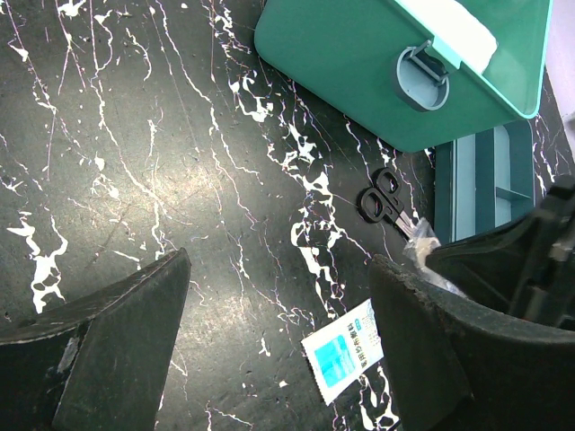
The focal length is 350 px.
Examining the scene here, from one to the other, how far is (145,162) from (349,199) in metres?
0.18

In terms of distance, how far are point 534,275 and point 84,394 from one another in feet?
0.79

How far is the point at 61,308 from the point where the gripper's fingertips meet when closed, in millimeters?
82

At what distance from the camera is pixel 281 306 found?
0.29 meters

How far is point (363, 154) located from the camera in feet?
1.15

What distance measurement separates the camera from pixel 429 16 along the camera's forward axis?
29.6 centimetres

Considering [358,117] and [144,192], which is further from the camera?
[358,117]

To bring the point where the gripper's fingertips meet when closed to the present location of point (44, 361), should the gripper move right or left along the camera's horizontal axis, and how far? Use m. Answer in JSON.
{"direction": "left", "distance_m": 0.039}

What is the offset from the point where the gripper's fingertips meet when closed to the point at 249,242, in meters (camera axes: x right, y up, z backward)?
(-0.024, -0.001, -0.135)

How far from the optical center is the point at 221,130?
0.28 metres

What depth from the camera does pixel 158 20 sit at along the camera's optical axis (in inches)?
10.58

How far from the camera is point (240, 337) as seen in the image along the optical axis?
0.27 m

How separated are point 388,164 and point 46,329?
34.5cm

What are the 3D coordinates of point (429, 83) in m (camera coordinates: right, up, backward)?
(0.105, 0.095, -0.247)

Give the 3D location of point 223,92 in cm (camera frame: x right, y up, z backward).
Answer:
(-4.7, 10.2, -28.7)

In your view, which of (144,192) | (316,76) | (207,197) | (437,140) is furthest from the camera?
(437,140)

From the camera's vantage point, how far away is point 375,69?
0.27m

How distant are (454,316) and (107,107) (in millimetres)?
252

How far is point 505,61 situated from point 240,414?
381 millimetres

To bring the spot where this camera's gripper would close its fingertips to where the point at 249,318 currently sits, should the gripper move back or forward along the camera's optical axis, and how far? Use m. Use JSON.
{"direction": "forward", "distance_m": 0.128}

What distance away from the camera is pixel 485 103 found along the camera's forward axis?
26.5cm

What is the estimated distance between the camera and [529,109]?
0.28m

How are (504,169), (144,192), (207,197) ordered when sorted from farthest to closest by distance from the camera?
(504,169), (207,197), (144,192)

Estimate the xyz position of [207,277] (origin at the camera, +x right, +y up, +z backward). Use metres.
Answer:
(-0.055, -0.045, -0.265)

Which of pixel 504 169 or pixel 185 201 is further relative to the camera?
pixel 504 169

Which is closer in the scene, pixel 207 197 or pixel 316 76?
pixel 207 197

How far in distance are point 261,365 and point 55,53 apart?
26.8 cm
